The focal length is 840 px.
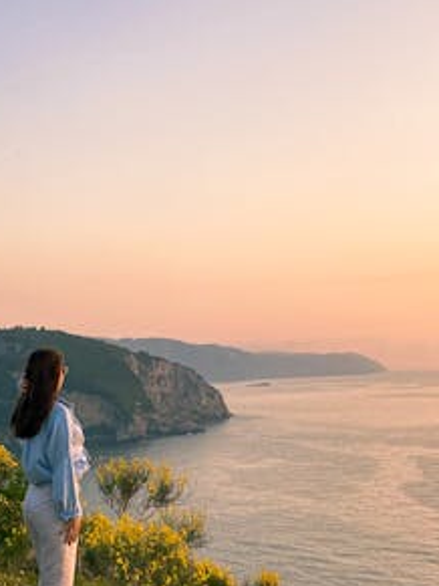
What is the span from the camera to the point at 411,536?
60.9 meters

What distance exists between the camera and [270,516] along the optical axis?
66.4 meters

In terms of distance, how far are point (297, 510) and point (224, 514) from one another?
5997 mm

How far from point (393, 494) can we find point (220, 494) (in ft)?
49.9

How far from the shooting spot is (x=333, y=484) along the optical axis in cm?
8121

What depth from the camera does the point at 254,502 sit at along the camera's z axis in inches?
2861

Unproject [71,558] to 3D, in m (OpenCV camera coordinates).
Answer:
(-1.11, 1.96, 6.23)

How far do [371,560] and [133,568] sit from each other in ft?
135

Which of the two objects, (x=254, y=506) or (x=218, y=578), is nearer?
(x=218, y=578)

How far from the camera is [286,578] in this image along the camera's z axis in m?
48.3

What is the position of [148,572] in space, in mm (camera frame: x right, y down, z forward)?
(-1294, 4884, 14941)

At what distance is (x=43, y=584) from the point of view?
243 inches

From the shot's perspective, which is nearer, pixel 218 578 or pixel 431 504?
pixel 218 578

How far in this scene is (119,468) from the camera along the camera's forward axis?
1115 inches

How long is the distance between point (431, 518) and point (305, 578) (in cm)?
2145

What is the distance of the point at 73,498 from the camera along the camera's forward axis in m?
6.09

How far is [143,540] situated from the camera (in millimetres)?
16971

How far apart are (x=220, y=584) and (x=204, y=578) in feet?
6.54

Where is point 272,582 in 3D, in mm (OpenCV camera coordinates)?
(1433, 8343, 25129)

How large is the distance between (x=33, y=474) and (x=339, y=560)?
163ft
